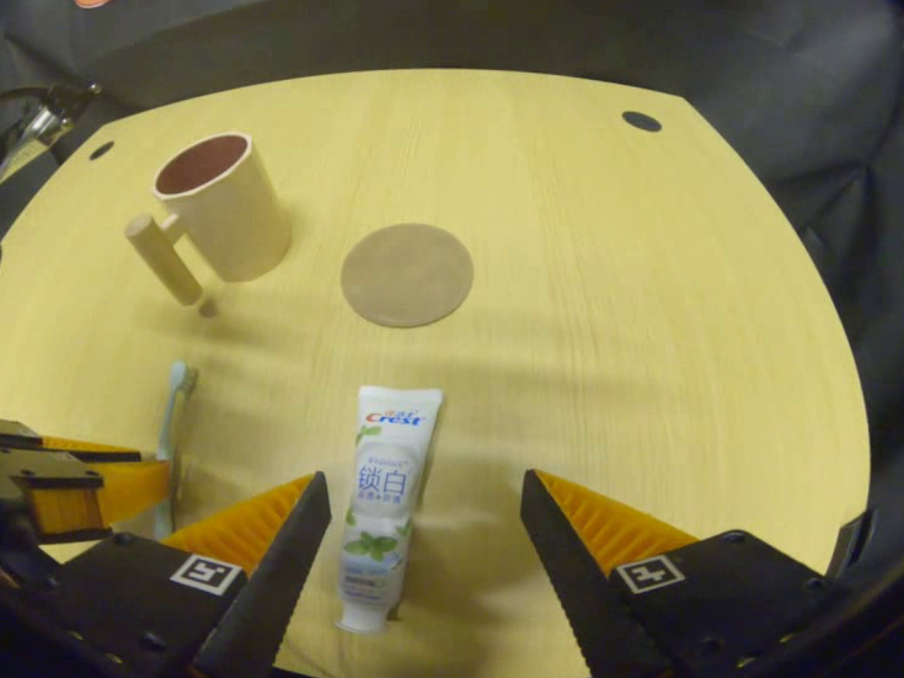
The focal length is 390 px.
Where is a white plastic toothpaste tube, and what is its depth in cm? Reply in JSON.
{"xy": [384, 498], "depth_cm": 14.7}
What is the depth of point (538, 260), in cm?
25.4
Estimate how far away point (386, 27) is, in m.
0.447
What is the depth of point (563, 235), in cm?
26.5
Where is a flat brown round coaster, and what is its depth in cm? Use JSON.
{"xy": [406, 276], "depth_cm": 25.1}
